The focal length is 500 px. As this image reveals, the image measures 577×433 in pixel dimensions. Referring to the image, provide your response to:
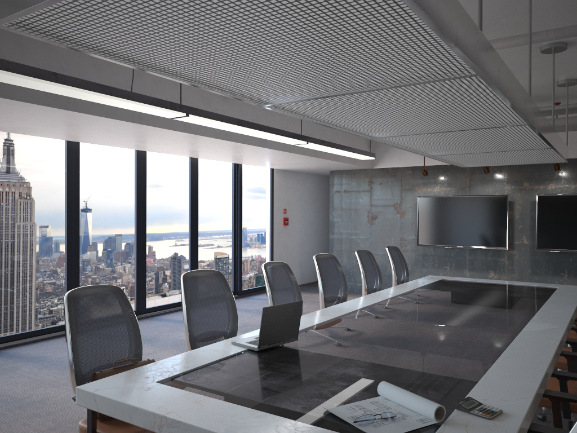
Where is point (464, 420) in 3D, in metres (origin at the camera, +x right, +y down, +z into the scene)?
(0.73, 0.85, 2.08)

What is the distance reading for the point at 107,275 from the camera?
7.20 metres

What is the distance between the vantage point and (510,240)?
8.75 meters

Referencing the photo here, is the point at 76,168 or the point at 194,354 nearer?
the point at 194,354

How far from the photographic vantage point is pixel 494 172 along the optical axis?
888 cm

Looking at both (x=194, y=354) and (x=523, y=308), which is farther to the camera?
(x=523, y=308)

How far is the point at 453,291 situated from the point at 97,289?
3.98m

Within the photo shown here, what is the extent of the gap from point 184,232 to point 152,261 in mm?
831

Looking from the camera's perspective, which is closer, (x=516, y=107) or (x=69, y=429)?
(x=516, y=107)

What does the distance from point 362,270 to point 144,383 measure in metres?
3.77

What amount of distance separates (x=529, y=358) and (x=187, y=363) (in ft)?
6.60

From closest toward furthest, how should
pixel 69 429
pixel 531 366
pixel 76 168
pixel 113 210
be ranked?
pixel 531 366 → pixel 69 429 → pixel 76 168 → pixel 113 210

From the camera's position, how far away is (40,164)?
6.36 metres

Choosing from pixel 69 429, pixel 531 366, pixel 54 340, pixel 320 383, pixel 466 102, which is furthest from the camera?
pixel 54 340

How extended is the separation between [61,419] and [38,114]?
2.74m

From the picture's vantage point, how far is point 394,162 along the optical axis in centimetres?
992

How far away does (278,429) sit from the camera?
1.98m

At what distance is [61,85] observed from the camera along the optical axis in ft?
11.0

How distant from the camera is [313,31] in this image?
1945 millimetres

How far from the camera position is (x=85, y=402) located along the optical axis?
95.2 inches

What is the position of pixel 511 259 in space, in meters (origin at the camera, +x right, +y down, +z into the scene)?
(3.90, 0.74, 8.73)

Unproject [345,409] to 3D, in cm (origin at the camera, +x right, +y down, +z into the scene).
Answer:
(25, 85, 219)

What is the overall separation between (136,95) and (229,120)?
1.10m
